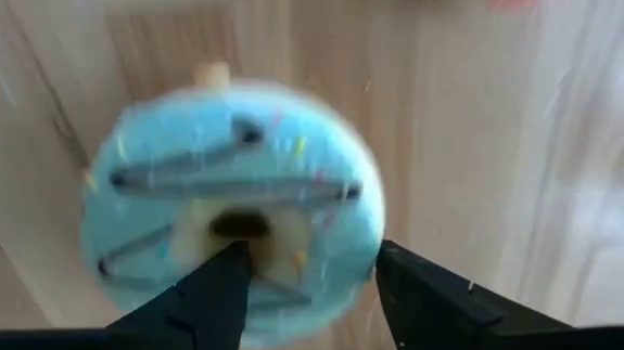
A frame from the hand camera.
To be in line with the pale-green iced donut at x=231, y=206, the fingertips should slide 2.4cm left.
